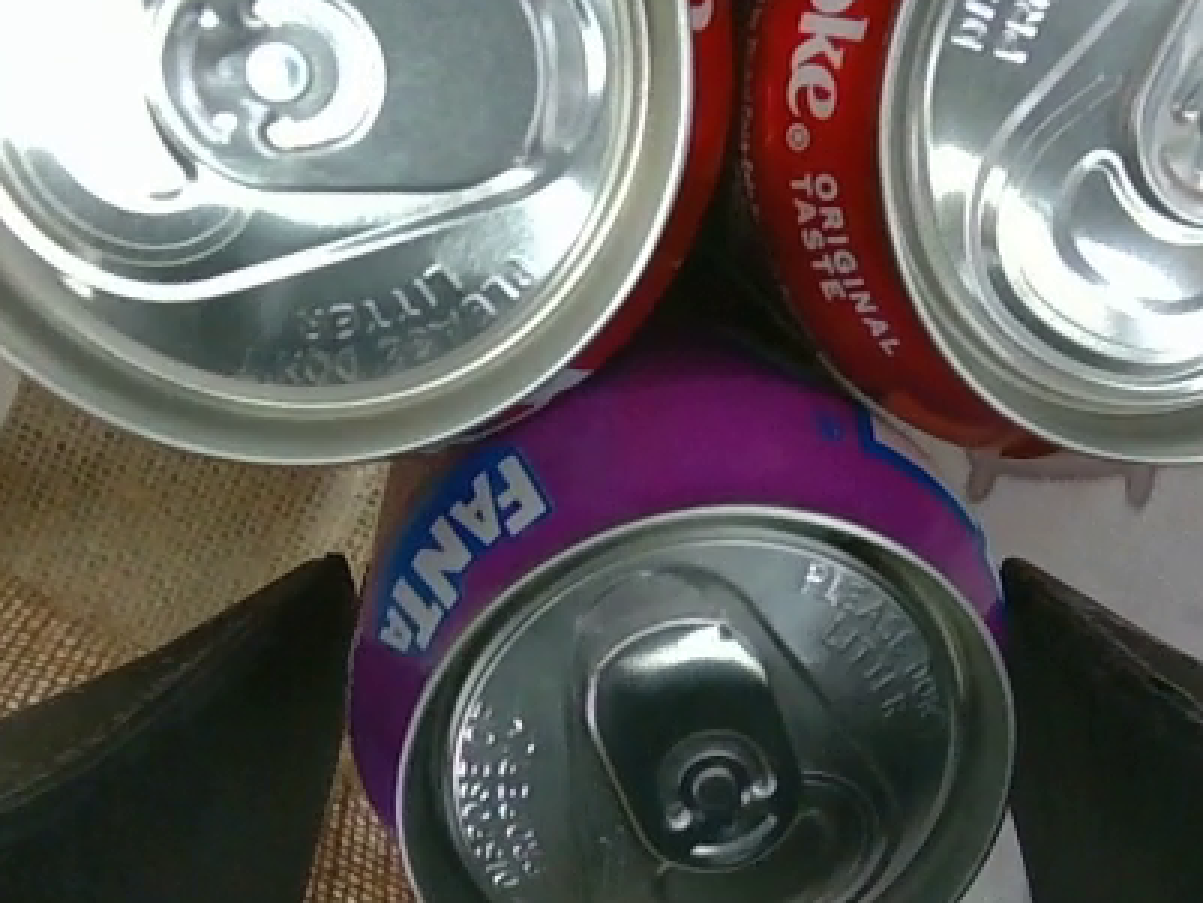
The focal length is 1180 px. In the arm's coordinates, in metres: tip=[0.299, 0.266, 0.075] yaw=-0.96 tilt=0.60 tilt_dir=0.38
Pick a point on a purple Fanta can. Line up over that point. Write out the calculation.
Purple Fanta can: pixel (694, 736)
Spot straight below the gripper: (663, 601)
Gap right in the picture: about -0.006 m (measured parallel to the ground, though from here the point appears right of the landing spot)
Gap up in the picture: about 0.011 m (measured parallel to the ground, though from here the point appears below the landing spot)
Picture right, in the arm's axes = (cos(yaw), sin(yaw)) = (cos(-0.96), sin(-0.96)) = (0.574, -0.819)
Picture up, in the arm's axes = (-sin(yaw), cos(yaw)) = (0.819, 0.574)
Move = gap right * picture right + gap up * picture up = -0.006 * (0.574, -0.819) + 0.011 * (0.819, 0.574) = (0.006, 0.011) m
Target = tip + move = (0.299, 0.266) + (0.006, 0.011) = (0.305, 0.277) m
Length of the move = sqrt(0.006^2 + 0.011^2) = 0.013 m
Lined up to begin with (within 0.02 m)? 0.013 < 0.02, so yes
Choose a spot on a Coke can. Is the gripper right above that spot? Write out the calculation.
Coke can: pixel (1174, 76)
Spot straight below the gripper: (663, 601)
Gap right in the picture: about 0.028 m
Gap up in the picture: about 0.064 m
Picture right, in the arm's axes = (cos(yaw), sin(yaw)) = (cos(-0.96), sin(-0.96)) = (0.574, -0.819)
Picture up, in the arm's axes = (-sin(yaw), cos(yaw)) = (0.819, 0.574)
Move = gap right * picture right + gap up * picture up = 0.028 * (0.574, -0.819) + 0.064 * (0.819, 0.574) = (0.068, 0.014) m
Target = tip + move = (0.299, 0.266) + (0.068, 0.014) = (0.367, 0.280) m
Length of the move = sqrt(0.068^2 + 0.014^2) = 0.069 m
Lined up (within 0.02 m)? 0.069 >= 0.02, so no
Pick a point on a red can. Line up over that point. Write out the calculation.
Red can: pixel (274, 76)
Spot straight below the gripper: (663, 601)
Gap right in the picture: about -0.034 m
Gap up in the picture: about 0.063 m
Picture right, in the arm's axes = (cos(yaw), sin(yaw)) = (cos(-0.96), sin(-0.96)) = (0.574, -0.819)
Picture up, in the arm's axes = (-sin(yaw), cos(yaw)) = (0.819, 0.574)
Move = gap right * picture right + gap up * picture up = -0.034 * (0.574, -0.819) + 0.063 * (0.819, 0.574) = (0.032, 0.064) m
Target = tip + move = (0.299, 0.266) + (0.032, 0.064) = (0.331, 0.330) m
Length of the move = sqrt(0.032^2 + 0.064^2) = 0.072 m
Lined up to begin with (within 0.02 m)? 0.072 >= 0.02, so no
